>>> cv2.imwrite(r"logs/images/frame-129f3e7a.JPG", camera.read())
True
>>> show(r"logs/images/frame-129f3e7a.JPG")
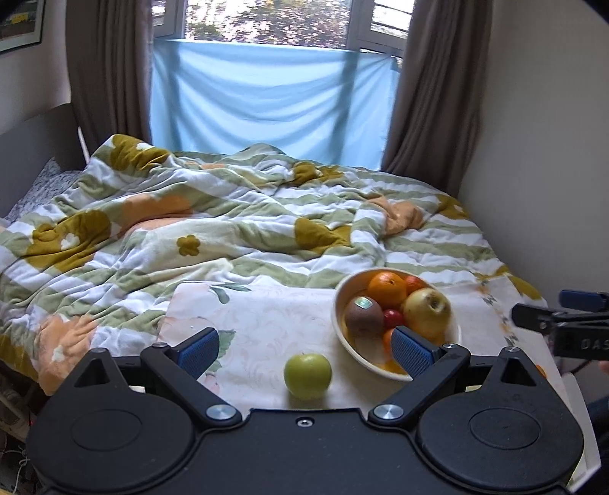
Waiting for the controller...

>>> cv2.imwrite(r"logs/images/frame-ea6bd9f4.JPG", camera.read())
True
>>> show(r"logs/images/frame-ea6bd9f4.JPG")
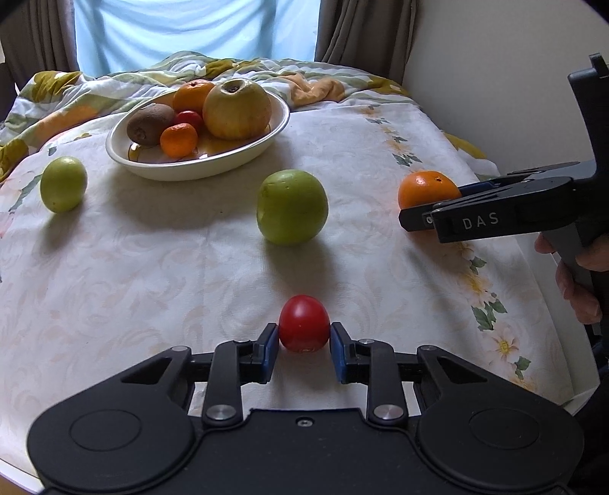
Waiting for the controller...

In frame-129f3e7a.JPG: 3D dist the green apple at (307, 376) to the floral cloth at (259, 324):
12.0 centimetres
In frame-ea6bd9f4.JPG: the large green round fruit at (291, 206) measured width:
4.8 centimetres
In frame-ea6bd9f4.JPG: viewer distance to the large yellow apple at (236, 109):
23.4 centimetres
